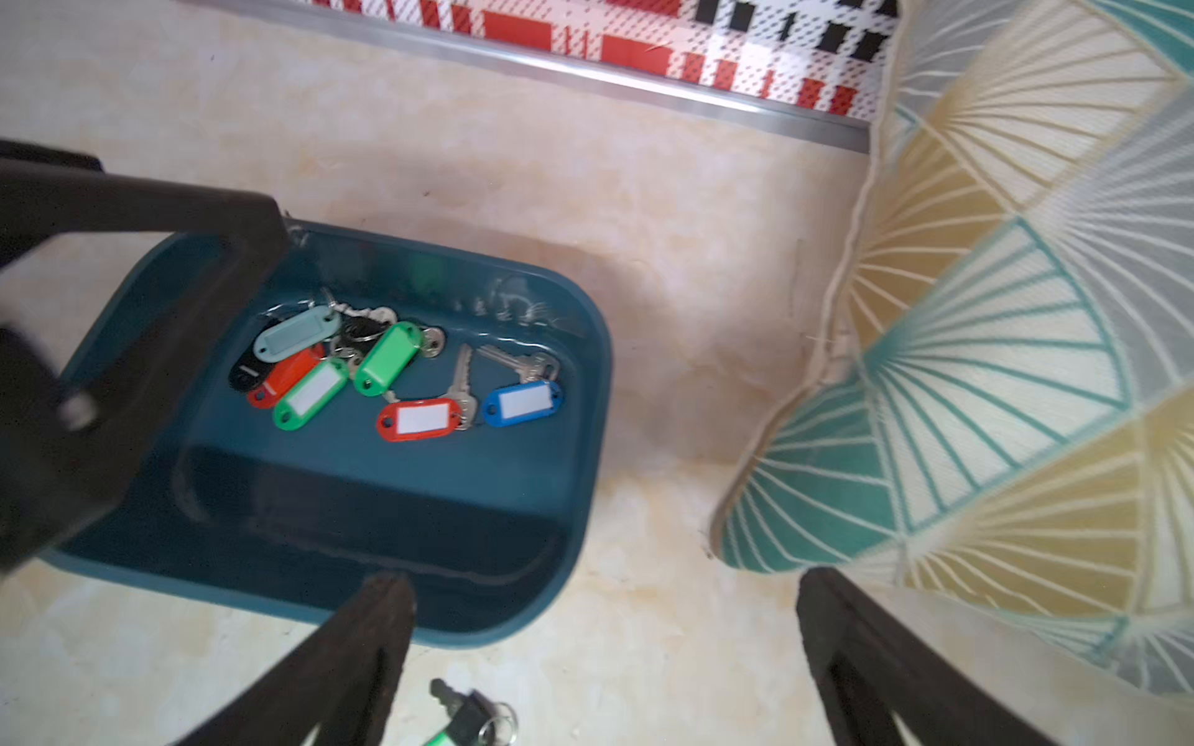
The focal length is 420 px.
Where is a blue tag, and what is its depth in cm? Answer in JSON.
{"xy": [524, 402], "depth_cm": 25.8}
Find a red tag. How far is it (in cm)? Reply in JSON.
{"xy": [429, 418], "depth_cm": 25.1}
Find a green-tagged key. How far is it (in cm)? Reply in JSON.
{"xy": [395, 348], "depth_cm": 26.0}
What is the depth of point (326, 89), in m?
0.35
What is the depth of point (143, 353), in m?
0.10
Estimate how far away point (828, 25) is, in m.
0.35
